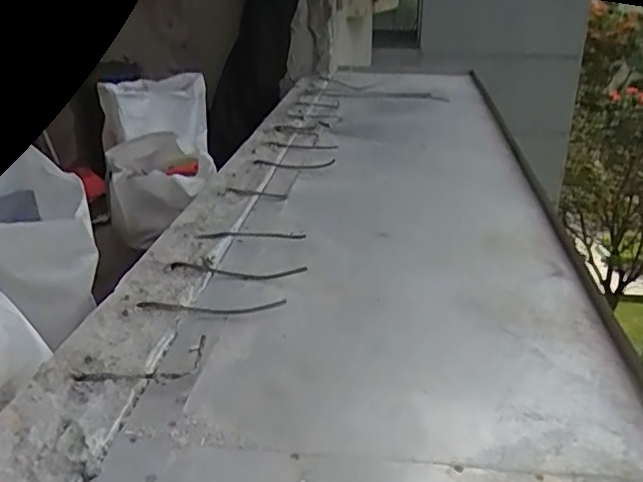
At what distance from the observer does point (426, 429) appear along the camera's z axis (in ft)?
2.178

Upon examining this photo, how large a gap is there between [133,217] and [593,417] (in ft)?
3.385

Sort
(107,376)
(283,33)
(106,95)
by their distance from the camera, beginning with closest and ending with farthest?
(107,376)
(106,95)
(283,33)

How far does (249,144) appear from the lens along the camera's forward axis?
1.510 meters

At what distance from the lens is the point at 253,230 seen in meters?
1.106

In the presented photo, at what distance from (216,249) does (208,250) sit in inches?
0.53

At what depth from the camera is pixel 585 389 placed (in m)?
0.724

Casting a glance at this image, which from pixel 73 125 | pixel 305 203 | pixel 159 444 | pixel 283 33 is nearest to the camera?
pixel 159 444

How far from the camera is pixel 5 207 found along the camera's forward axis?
1097 millimetres

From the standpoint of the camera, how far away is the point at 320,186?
50.87 inches

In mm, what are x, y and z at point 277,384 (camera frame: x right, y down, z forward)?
(-52, 168, 716)

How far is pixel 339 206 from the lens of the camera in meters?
1.196

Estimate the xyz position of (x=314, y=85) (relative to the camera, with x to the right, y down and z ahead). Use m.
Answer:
(-0.024, -0.538, 2.115)

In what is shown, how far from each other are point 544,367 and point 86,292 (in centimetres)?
66.9

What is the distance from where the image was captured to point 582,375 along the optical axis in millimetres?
742

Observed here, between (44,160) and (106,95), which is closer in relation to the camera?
(44,160)

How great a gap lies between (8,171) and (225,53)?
3.918ft

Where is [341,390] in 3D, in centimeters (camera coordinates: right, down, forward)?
(2.3, 17.4, 70.9)

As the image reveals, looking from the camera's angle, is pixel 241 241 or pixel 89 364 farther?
pixel 241 241

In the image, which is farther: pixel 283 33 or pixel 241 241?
pixel 283 33

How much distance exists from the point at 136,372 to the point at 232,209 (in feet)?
1.606

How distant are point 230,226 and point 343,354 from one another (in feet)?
1.441

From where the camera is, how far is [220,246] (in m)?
1.027
